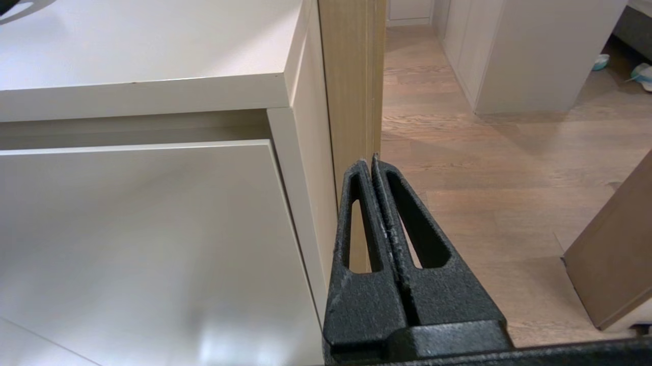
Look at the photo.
(1) the spot at pixel 609,213 further from lens than the spot at pixel 553,221
Reply YES or NO.
Solution: NO
(2) Which is at less depth: the spot at pixel 575,224 or the spot at pixel 118,58?
Solution: The spot at pixel 118,58
(3) distance the spot at pixel 155,39 and the spot at pixel 575,224
(in cm)
Solution: 126.2 centimeters
(4) Please verify whether the lens is less than 40 centimeters from the spot at pixel 165,39. Reply YES or NO.
Solution: YES
(5) Figure out whether the spot at pixel 521,272 or the spot at pixel 155,39 is nearer the camera.
Solution: The spot at pixel 155,39
